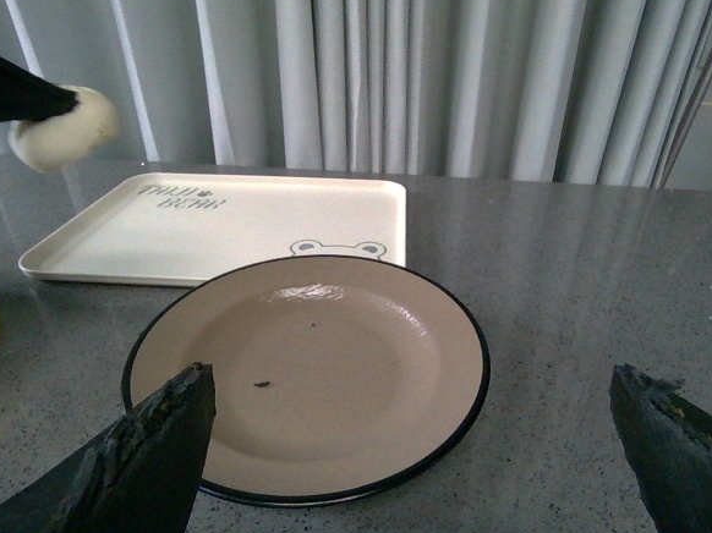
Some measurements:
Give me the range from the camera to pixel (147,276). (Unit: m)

about 0.453 m

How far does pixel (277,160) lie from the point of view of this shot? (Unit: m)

about 0.761 m

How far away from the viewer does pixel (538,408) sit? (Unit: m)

about 0.327 m

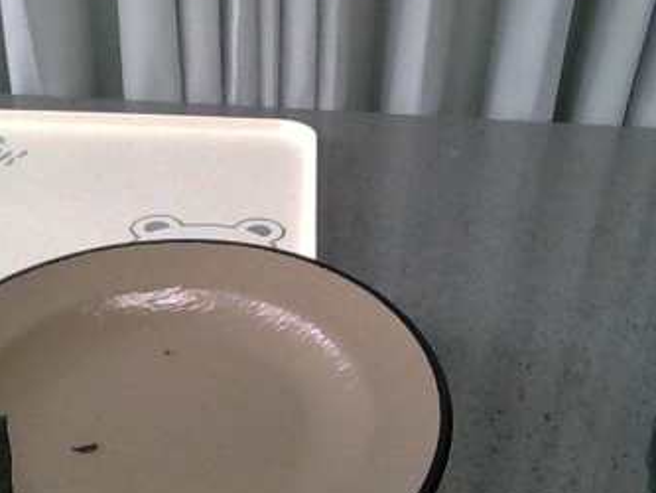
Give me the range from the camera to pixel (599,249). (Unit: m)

about 0.527 m

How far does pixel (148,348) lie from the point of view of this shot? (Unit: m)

about 0.368 m

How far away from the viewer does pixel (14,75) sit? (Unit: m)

about 0.720 m

